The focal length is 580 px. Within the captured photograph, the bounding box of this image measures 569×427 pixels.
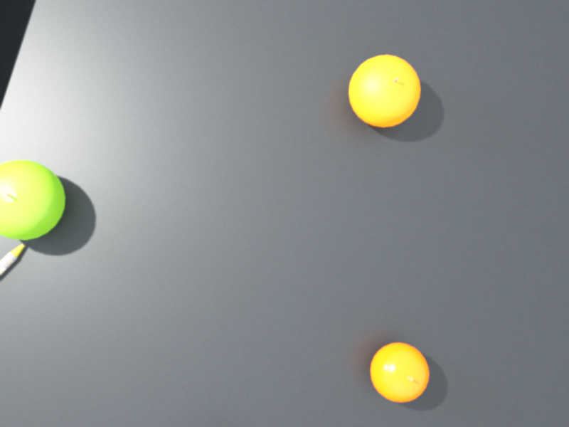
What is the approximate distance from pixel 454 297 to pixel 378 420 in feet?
0.524

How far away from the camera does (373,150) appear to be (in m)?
0.651

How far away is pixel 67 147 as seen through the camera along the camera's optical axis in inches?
23.96

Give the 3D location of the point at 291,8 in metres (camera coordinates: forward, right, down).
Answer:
(0.652, 0.008, -0.232)

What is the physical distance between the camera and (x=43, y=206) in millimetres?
541

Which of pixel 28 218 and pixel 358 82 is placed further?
pixel 358 82

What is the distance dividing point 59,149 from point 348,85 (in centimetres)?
32.3

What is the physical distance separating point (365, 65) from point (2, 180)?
14.70 inches

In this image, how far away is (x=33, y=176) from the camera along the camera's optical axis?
54.1cm

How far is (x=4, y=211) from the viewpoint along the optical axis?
0.529 m

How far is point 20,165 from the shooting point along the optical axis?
544mm

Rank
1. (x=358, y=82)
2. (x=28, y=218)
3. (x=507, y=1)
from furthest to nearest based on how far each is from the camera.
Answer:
(x=507, y=1) > (x=358, y=82) > (x=28, y=218)

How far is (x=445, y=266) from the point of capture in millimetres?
651

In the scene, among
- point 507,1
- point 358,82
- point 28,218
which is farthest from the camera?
point 507,1

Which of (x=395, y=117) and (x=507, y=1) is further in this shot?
(x=507, y=1)

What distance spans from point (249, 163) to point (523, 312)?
354 millimetres

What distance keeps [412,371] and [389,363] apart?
2.4 cm

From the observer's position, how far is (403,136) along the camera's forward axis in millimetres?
657

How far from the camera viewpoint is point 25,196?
53.2cm

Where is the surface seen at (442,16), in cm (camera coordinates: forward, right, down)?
(67.4, 18.5, -23.0)

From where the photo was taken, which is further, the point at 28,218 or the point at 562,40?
the point at 562,40

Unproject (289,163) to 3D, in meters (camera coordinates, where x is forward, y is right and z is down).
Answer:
(0.637, 0.005, -0.055)

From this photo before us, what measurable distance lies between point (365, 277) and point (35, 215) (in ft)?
1.130
